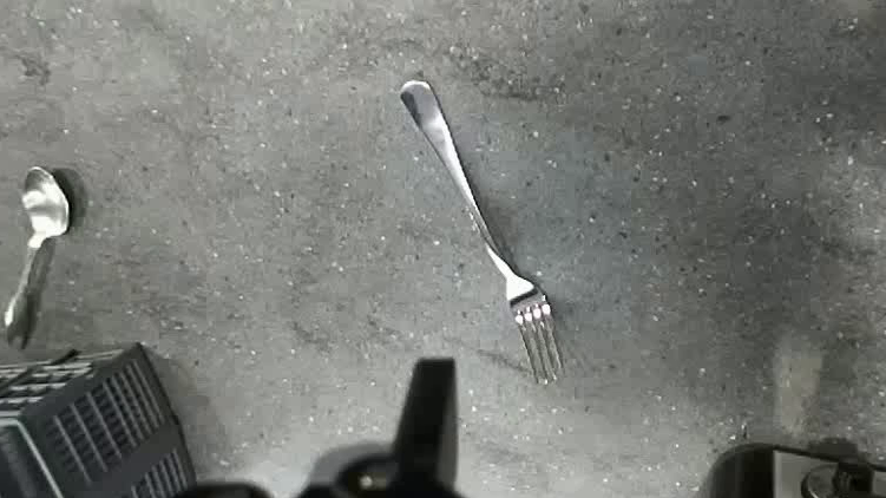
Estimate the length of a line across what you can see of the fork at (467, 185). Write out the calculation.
True span ≈ 20.3 cm
Opposite edges: (417, 80), (558, 375)
Apparent span = √((558 - 417)² + (375 - 80)²) = 327 px
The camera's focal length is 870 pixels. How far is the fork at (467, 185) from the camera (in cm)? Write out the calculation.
Depth = focal length × true span / apparent span = 870 × 20.3 / 327 = 54.0 cm
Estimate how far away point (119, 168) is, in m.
0.555
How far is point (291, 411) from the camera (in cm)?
61.4
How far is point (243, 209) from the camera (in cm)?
54.9
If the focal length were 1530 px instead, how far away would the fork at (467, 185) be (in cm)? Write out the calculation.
Depth = focal length × true span / apparent span = 1530 × 20.3 / 327 = 95.0 cm
